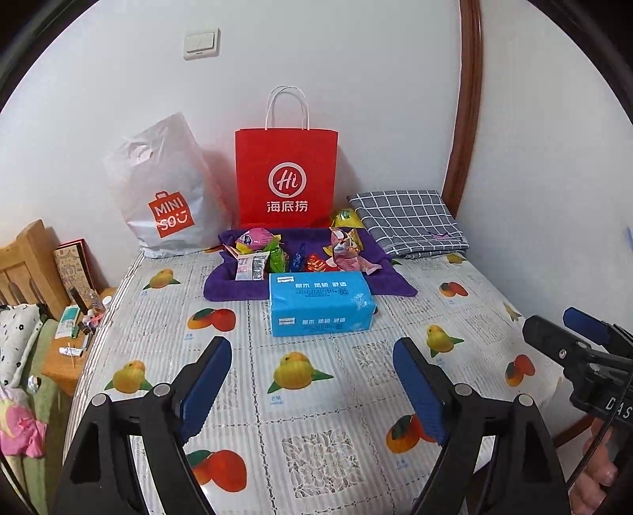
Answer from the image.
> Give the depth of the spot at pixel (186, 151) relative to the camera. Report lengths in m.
0.388
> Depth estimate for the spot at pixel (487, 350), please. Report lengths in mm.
334
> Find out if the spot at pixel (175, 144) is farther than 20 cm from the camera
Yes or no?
yes
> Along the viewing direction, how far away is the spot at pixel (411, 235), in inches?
23.5
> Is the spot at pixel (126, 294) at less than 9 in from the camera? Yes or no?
no
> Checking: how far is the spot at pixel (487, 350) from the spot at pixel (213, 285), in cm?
50.0
